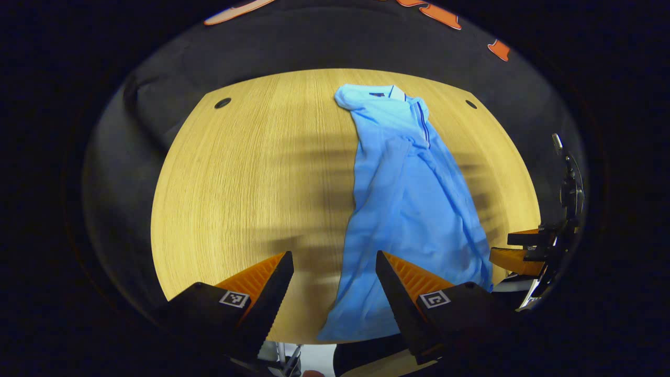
The light-blue shirt at (x=408, y=209) sits 10 in from the camera.
The estimated depth of point (x=412, y=298) from the camera is 3 in.
Measured from the camera, the farther of point (x=421, y=218) and point (x=235, y=113) is point (x=235, y=113).
The depth of the wooden counter at (x=252, y=183) is 11 in.
From where the picture was taken, point (x=196, y=228) is about 9 in away.
In camera coordinates, point (x=307, y=85) has a depth of 15 in.
